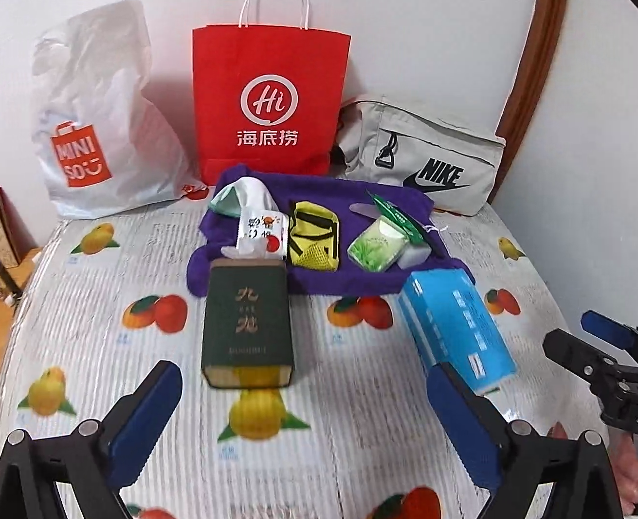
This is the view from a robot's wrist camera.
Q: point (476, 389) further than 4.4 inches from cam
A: yes
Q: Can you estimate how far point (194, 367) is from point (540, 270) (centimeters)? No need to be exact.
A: approx. 77 centimeters
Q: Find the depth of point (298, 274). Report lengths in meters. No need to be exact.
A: approx. 0.34 meters
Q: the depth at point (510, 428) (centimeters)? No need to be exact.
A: approx. 6 centimeters
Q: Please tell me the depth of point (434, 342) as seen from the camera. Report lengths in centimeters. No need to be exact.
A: approx. 30 centimeters
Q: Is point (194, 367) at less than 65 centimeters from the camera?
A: yes
